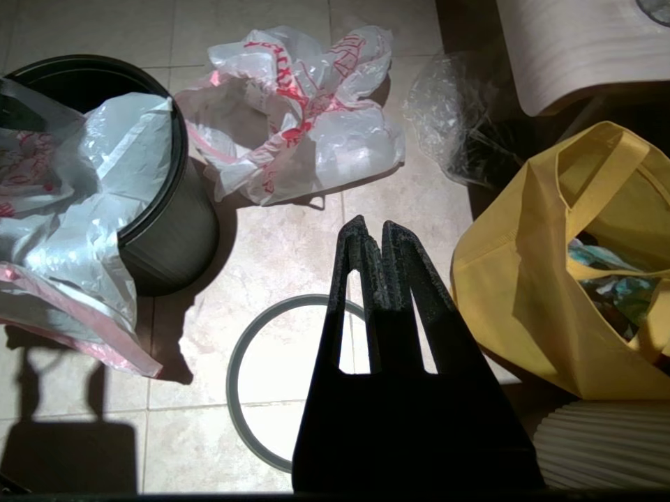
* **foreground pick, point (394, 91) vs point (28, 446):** point (28, 446)
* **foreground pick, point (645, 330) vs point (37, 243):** point (645, 330)
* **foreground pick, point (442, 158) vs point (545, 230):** point (545, 230)
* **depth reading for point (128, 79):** 52.2 centimetres
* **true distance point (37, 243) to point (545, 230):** 52.0 centimetres
